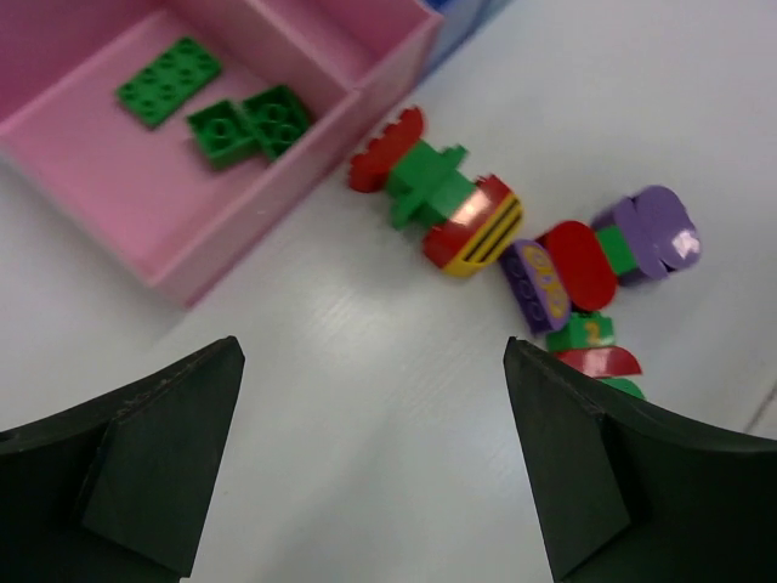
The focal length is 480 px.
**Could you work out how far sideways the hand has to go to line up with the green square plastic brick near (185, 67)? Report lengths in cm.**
12.7 centimetres left, roughly.

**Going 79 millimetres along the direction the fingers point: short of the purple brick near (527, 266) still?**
Yes.

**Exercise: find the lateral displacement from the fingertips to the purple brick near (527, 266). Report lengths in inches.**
3.7 inches right.

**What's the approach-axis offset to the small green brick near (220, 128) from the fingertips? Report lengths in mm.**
Something like 188 millimetres.

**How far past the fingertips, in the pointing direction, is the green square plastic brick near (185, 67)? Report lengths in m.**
0.229 metres along the approach axis.

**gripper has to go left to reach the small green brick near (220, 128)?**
Yes.

